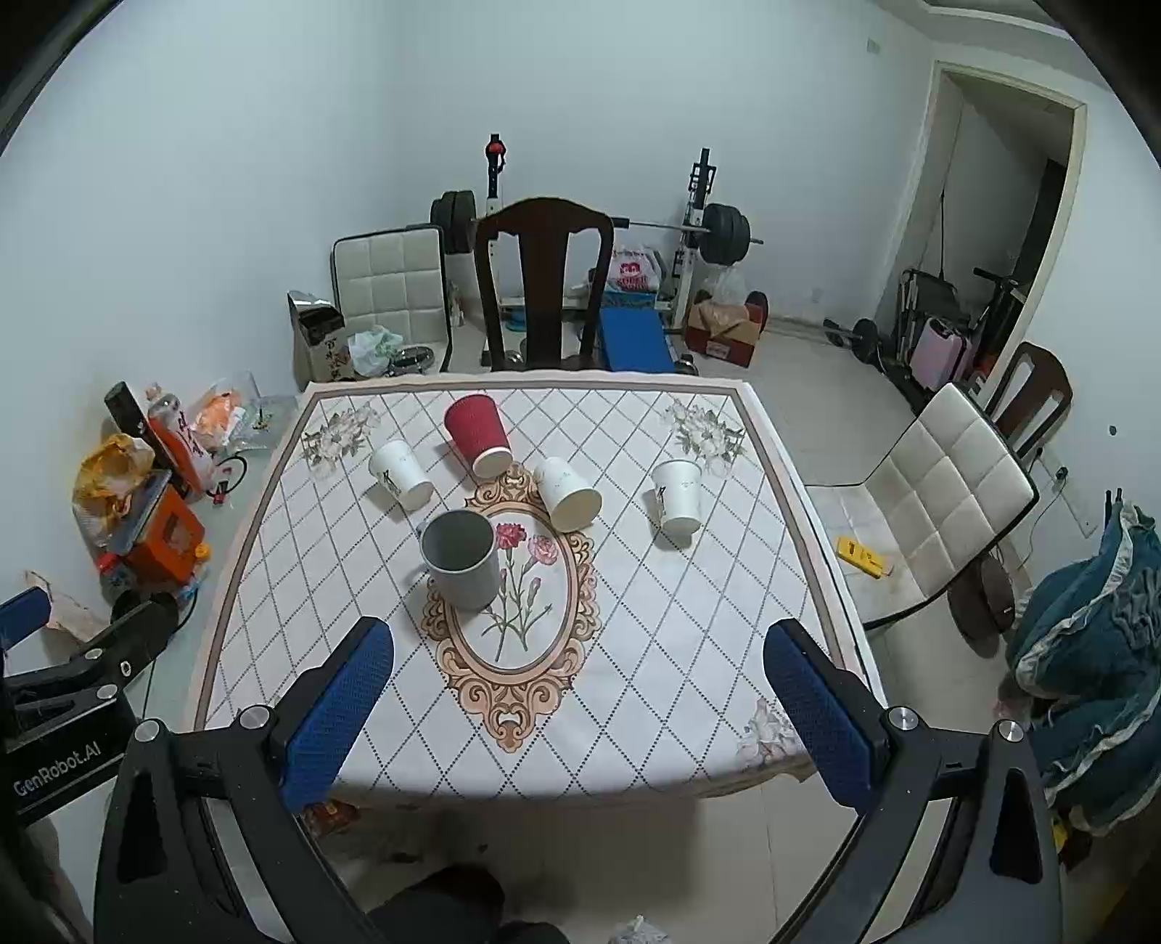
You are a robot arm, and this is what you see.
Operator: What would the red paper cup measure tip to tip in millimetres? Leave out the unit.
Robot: 134
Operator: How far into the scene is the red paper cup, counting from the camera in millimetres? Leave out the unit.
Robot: 635
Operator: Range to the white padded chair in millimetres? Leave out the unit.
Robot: 833
